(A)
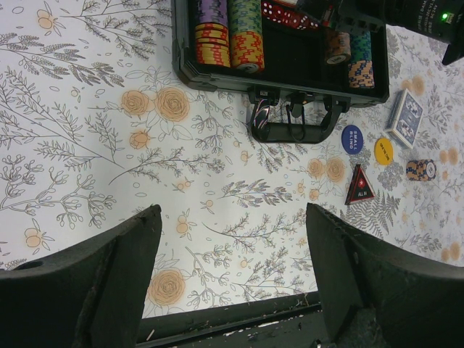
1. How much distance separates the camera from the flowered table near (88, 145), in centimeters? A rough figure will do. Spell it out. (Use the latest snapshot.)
Twenty-eight centimetres.
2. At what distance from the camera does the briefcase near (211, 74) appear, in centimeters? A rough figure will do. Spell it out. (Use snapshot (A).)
Twenty-nine centimetres.
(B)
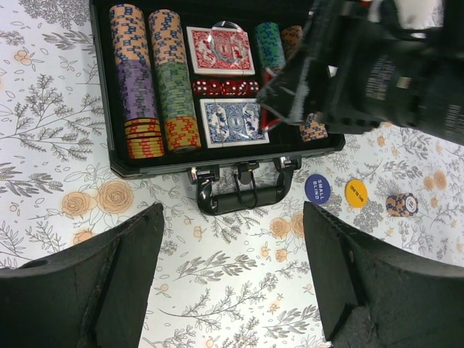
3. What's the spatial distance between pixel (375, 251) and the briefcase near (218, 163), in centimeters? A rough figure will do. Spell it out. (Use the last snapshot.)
Twenty-six centimetres.
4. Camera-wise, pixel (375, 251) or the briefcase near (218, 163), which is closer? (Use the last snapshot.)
Pixel (375, 251).
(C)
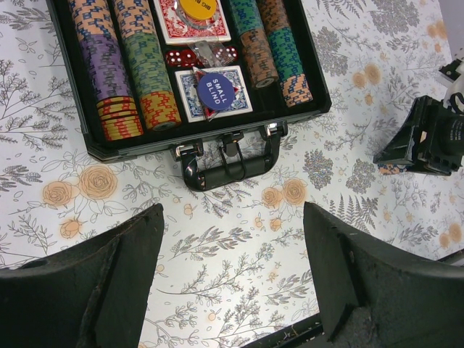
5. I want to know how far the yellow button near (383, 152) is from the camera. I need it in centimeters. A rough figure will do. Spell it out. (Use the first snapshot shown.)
Forty-nine centimetres.
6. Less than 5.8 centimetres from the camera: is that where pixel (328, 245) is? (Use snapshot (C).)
No.
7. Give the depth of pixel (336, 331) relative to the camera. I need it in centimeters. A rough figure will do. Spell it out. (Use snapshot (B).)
Ten centimetres.
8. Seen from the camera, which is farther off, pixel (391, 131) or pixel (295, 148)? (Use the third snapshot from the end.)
Pixel (391, 131).
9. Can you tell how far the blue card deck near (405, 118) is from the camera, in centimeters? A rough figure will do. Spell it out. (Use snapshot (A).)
Fifty centimetres.
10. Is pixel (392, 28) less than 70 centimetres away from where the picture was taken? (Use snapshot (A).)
Yes.
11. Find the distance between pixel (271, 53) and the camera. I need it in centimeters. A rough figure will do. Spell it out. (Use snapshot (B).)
Forty centimetres.
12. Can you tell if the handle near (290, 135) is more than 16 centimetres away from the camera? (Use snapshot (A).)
Yes.
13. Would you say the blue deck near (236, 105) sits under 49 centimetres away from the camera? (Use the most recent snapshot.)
Yes.
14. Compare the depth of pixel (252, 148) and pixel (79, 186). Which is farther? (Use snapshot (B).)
Pixel (252, 148).
